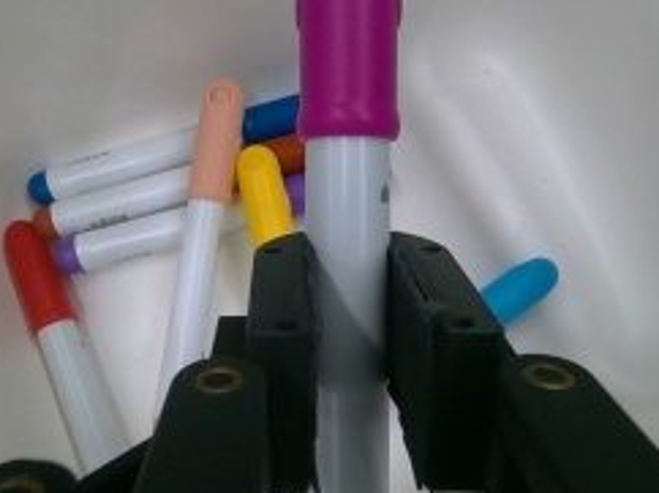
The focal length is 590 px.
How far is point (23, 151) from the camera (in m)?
0.222
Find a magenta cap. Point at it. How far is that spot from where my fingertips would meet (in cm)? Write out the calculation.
Where the fingertips would meet: at (342, 274), depth: about 11.2 cm
Magenta cap: at (347, 25), depth: about 9.4 cm
Ahead = object depth - fingertip depth = 9.4 - 11.2 = -1.8 cm
Right of the fingertips: about -0.1 cm
Down from the fingertips: about -4.0 cm
Distance = sqrt(ahead^2 + right^2 + down^2) = sqrt((-1.8)^2 + (-0.1)^2 + (-4.0)^2) = 4.4 cm
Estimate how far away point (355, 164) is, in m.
0.096
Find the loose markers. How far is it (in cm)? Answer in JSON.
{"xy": [132, 202], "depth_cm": 23.1}
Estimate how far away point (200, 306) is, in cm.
22.1
